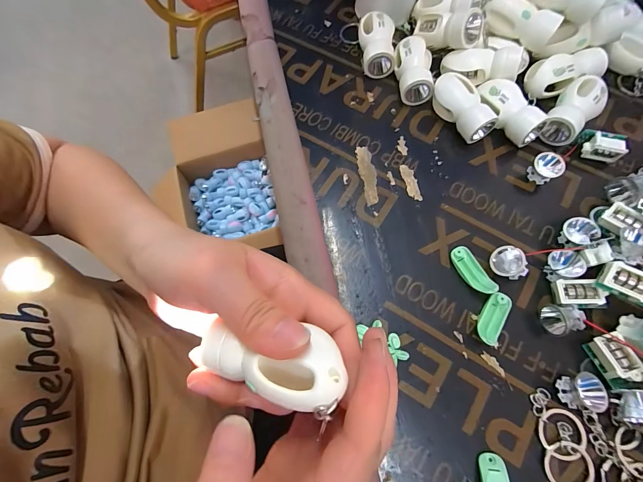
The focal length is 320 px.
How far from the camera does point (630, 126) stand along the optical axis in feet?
0.956

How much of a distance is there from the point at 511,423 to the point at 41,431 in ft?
0.992

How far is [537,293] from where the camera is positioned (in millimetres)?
244

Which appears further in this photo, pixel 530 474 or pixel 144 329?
pixel 144 329

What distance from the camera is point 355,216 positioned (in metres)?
0.271

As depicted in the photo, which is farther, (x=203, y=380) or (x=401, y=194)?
(x=401, y=194)

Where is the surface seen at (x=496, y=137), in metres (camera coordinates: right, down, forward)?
(0.160, -0.094, 0.289)

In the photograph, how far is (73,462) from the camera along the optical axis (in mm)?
210

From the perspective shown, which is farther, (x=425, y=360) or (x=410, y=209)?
(x=410, y=209)

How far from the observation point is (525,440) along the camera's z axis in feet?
0.686

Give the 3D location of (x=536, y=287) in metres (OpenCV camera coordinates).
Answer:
(0.165, 0.036, 0.245)

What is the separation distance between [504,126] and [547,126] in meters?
0.037

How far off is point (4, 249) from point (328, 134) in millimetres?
257

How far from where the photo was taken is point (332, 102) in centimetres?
31.3

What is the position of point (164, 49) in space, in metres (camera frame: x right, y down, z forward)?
(-0.679, -0.828, 1.374)

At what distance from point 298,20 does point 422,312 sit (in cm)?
33.7

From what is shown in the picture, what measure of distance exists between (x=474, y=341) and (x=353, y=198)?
5.74 inches

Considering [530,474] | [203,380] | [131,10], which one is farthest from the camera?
[131,10]

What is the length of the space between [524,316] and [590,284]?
1.87 inches

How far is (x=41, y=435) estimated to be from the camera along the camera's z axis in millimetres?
198

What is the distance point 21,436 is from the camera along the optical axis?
0.190 meters

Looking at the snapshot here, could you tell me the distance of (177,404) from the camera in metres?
0.259

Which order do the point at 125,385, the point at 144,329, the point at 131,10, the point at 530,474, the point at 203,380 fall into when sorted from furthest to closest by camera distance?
the point at 131,10 → the point at 144,329 → the point at 125,385 → the point at 530,474 → the point at 203,380
